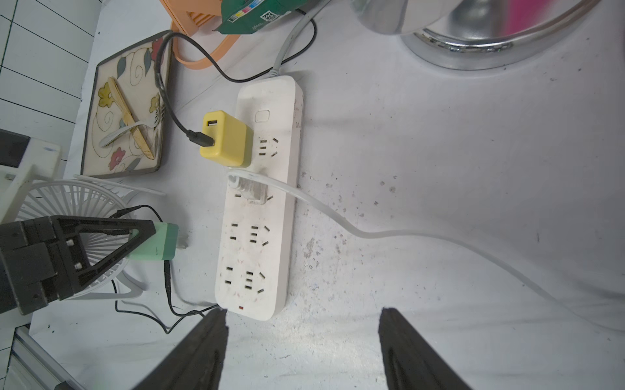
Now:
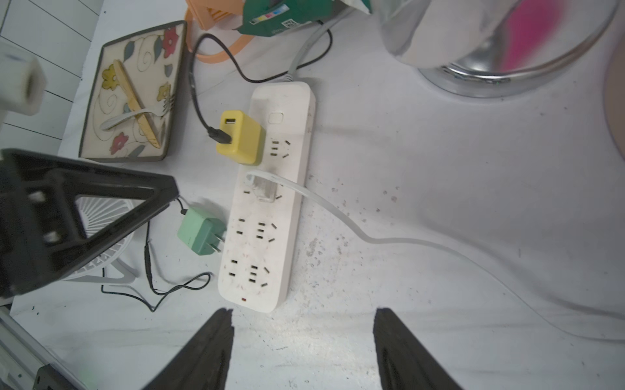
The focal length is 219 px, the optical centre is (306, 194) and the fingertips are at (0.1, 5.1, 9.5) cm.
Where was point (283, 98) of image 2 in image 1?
[268, 94]
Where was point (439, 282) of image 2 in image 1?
[448, 276]
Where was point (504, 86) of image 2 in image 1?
[506, 54]
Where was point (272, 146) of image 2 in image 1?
[260, 146]
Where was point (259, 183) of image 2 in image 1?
[245, 184]
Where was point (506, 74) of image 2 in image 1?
[507, 39]
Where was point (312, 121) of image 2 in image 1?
[301, 115]
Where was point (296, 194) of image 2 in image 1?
[287, 193]
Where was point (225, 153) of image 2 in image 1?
[208, 157]
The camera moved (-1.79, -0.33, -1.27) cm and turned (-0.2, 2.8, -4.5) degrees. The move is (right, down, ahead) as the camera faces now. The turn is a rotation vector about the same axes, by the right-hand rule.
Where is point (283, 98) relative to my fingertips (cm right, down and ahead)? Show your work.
In image 1: (268, 94)
Lens distortion: small
With the camera's turn undone = (268, 94) rotated by (0.2, -2.8, 4.5) degrees = (265, 89)
Parallax in x = 265 − 283 = -18 px
Pixels from centre = 265 − 306 = -41 px
Depth = (focal length × move right − pixels from centre × move ahead) ÷ parallax = (219 × (-1.79) − (-41) × (-1.27)) ÷ (-18) = (-392.01 − 52.07) ÷ (-18) = -444.08 ÷ (-18) = 24.7 cm
Right of the camera ≈ -2.6 cm
Down from the camera ≈ -10.2 cm
From the fingertips = (right, down, depth) − fingertips = (-2.6, -10.2, 24.7) − (0.1, 5.1, 9.5) = (-2.7, -15.3, 15.2) cm
Between the fingers? no
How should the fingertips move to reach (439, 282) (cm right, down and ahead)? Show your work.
In image 1: (448, 276)
Lens distortion: small
With the camera's turn undone = (448, 276) rotated by (0.2, -2.8, 4.5) degrees = (427, 283)
Parallax in x = 427 − 439 = -12 px
Pixels from centre = 427 − 306 = 121 px
Depth = (focal length × move right − pixels from centre × move ahead) ÷ parallax = (219 × (-1.79) − 121 × (-1.27)) ÷ (-12) = (-392.01 − (-153.67)) ÷ (-12) = -238.34 ÷ (-12) = 19.9 cm
Right of the camera ≈ 12.2 cm
Down from the camera ≈ 7.4 cm
From the fingertips = (right, down, depth) − fingertips = (12.2, 7.4, 19.9) − (0.1, 5.1, 9.5) = (12.1, 2.3, 10.4) cm
Between the fingers? no
